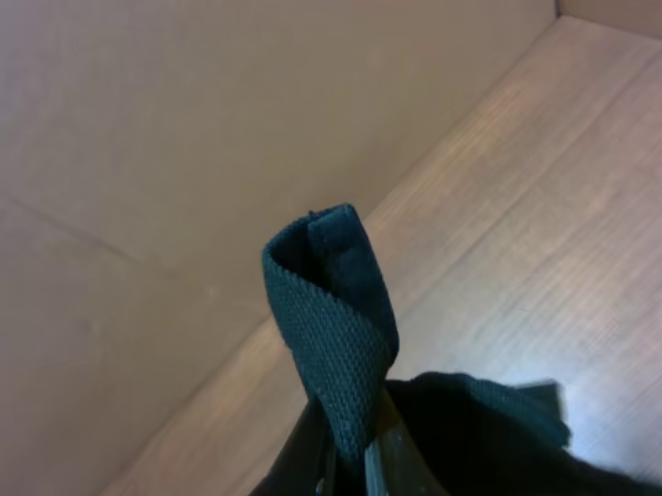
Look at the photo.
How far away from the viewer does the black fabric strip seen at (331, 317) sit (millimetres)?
It's roughly 90 millimetres from the lens.
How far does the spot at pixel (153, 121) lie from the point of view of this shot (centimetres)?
Depth: 44.5 centimetres.
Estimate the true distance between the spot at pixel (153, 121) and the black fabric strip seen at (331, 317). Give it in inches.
16.5 inches or so.
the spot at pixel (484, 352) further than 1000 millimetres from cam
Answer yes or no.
no
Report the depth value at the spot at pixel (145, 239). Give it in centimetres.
Roughly 51.4 centimetres from the viewpoint.
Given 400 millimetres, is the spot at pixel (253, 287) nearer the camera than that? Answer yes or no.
no
